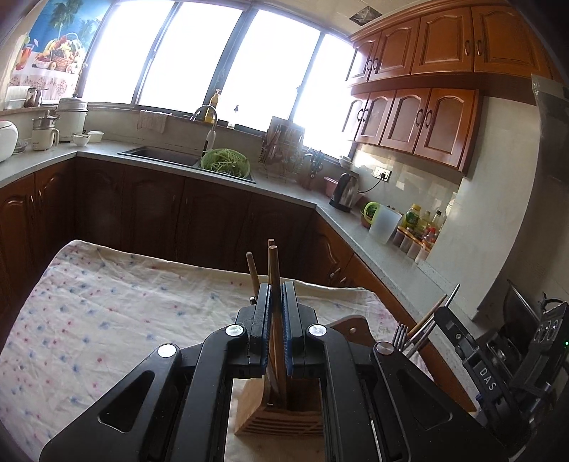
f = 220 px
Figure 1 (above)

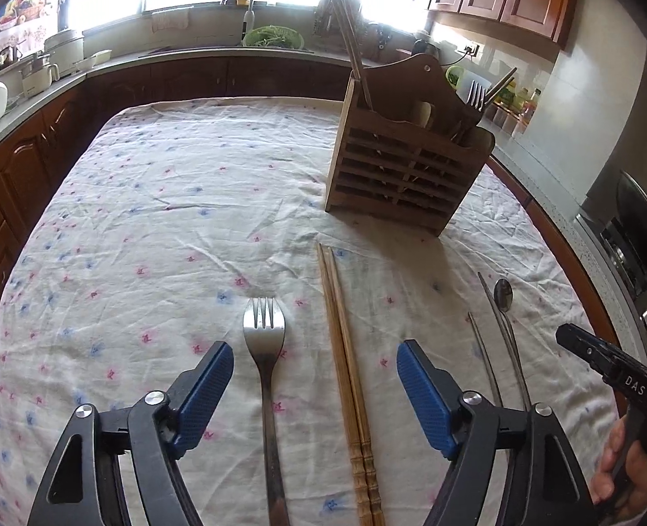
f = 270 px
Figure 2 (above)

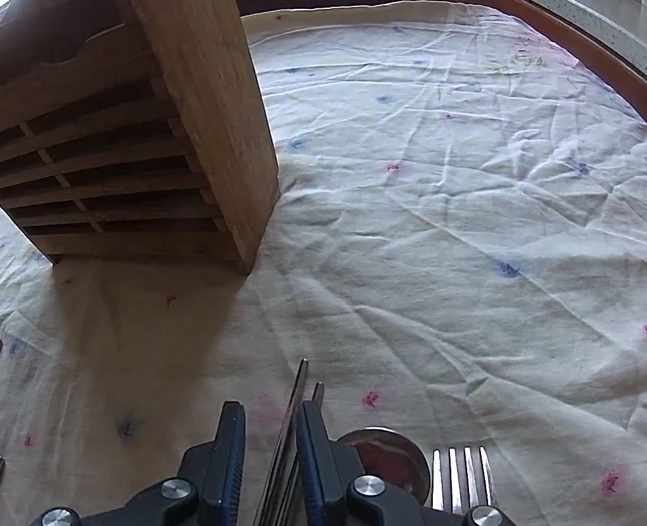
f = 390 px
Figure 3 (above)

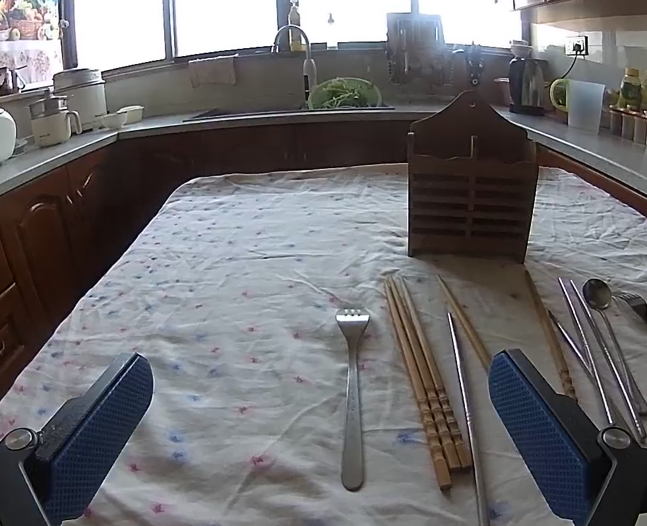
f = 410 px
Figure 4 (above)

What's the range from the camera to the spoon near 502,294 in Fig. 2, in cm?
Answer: 25 centimetres.
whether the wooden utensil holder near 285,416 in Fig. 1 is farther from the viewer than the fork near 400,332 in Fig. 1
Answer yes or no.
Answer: No.
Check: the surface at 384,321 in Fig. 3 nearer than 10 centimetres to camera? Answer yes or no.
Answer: No.
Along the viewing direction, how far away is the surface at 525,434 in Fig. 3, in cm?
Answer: 11 centimetres.
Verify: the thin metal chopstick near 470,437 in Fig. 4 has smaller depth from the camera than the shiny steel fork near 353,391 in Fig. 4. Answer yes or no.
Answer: Yes.
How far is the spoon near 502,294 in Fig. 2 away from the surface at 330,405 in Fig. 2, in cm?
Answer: 22 centimetres.
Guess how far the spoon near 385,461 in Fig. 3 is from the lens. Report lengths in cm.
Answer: 10 centimetres.
